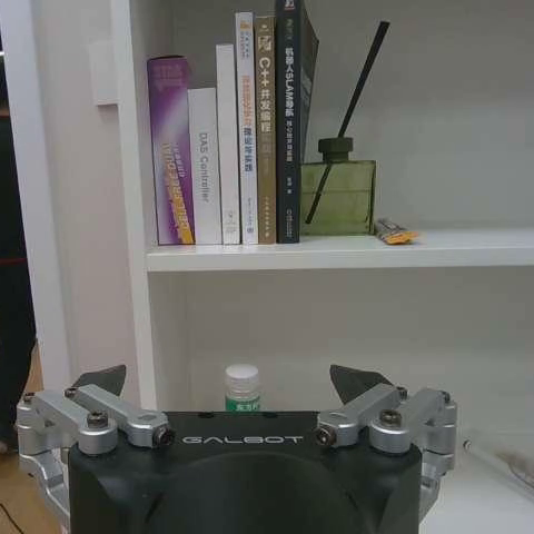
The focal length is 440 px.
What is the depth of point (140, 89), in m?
0.439
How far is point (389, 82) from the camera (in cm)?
60.9
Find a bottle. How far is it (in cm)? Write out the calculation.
Pixel: (243, 375)
Edges: (227, 388), (259, 388)
Span in the image = 259 - 227 = 32 px
Actual span ≈ 3.7 cm
Depth = focal length · actual span / span in the image = 440 · 3.7 / 32 = 50.9 cm
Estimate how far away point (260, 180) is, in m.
0.474
